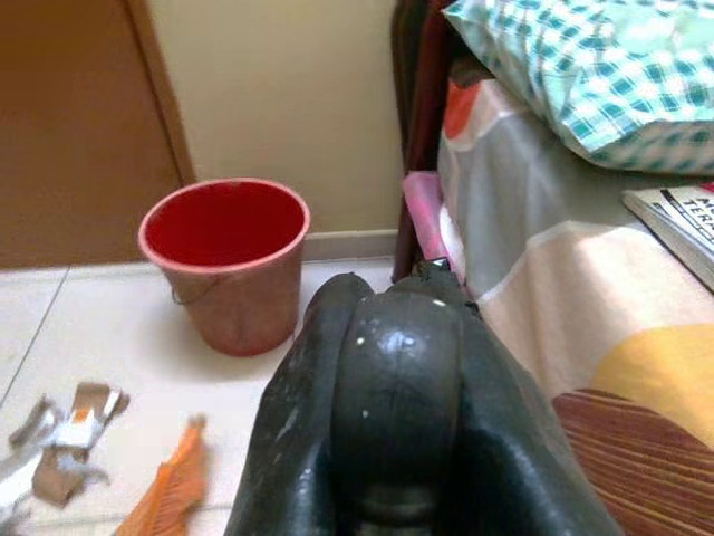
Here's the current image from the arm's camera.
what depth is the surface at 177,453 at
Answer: The camera is 778 mm from the surface at 177,453.
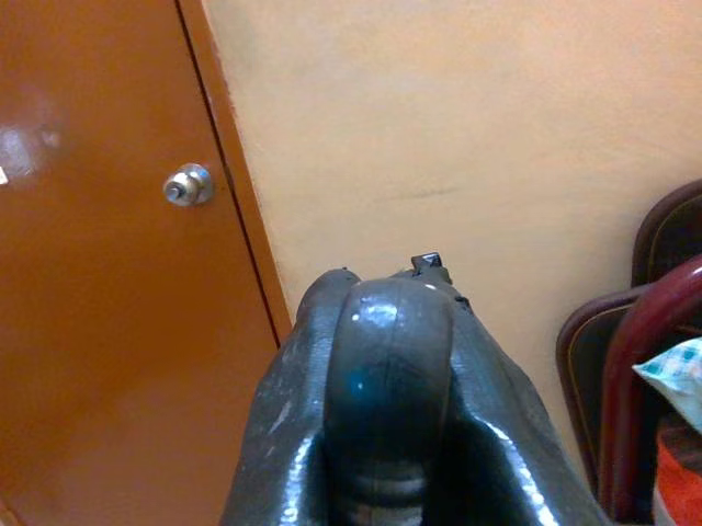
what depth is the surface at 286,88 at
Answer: The camera is 614 mm from the surface at 286,88.
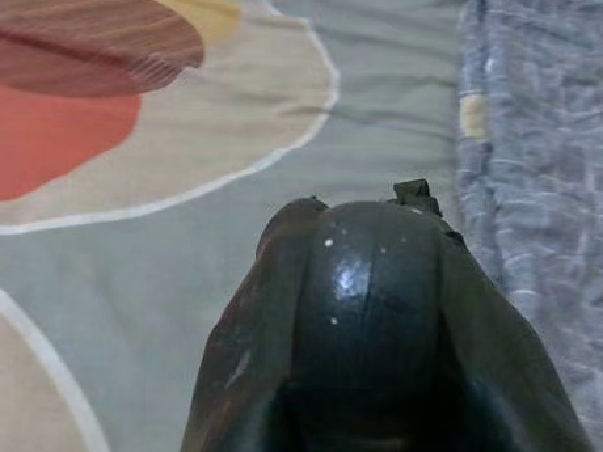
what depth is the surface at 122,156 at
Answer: The camera is 454 mm from the surface at 122,156.
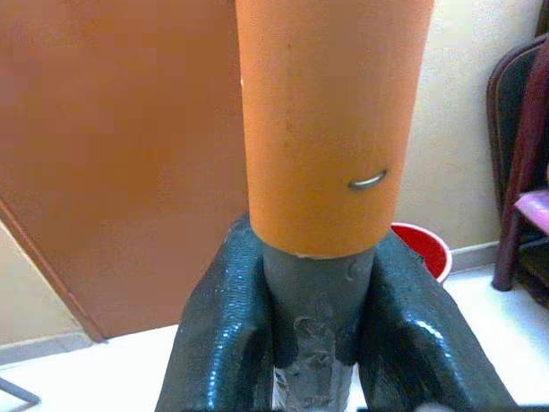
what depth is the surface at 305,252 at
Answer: The camera is 58 mm from the surface at 305,252.
